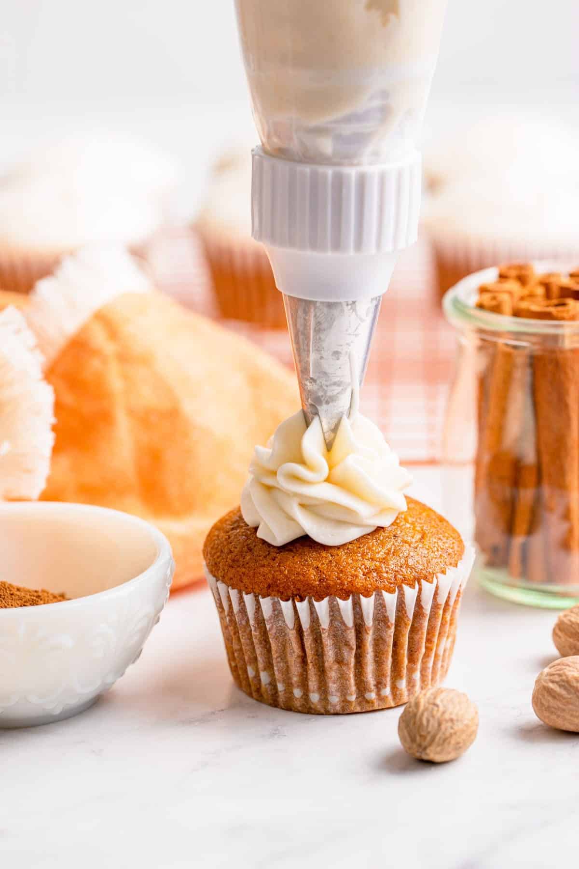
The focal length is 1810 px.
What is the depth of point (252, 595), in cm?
45.8
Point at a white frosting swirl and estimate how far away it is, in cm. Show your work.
Pixel: (323, 482)
Opposite edges: (241, 496), (406, 472)
Apparent size = sqrt((406 - 241)^2 + (496 - 472)^2) = 167 px
Actual size ≈ 4.3 cm
Distance = focal length * actual size / apparent size = 1810 * 4.3 / 167 = 46.6 cm
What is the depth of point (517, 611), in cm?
52.9
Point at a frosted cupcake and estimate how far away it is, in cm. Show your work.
Pixel: (334, 576)
Opposite edges: (300, 412), (358, 709)
Apparent size = sqrt((358 - 300)^2 + (709 - 412)^2) = 303 px
Actual size ≈ 7.7 cm
Distance = focal length * actual size / apparent size = 1810 * 7.7 / 303 = 46.0 cm
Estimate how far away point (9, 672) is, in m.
0.44
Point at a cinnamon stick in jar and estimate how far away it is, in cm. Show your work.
Pixel: (498, 429)
Opposite edges: (493, 565), (503, 283)
Apparent size = sqrt((503 - 493)^2 + (565 - 283)^2) = 282 px
Actual size ≈ 8.3 cm
Distance = focal length * actual size / apparent size = 1810 * 8.3 / 282 = 53.3 cm
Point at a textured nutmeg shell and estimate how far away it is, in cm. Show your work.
Pixel: (438, 725)
Opposite edges: (401, 742), (475, 707)
Apparent size = sqrt((475 - 401)^2 + (742 - 707)^2) = 82 px
Actual size ≈ 2.0 cm
Distance = focal length * actual size / apparent size = 1810 * 2.0 / 82 = 44.1 cm
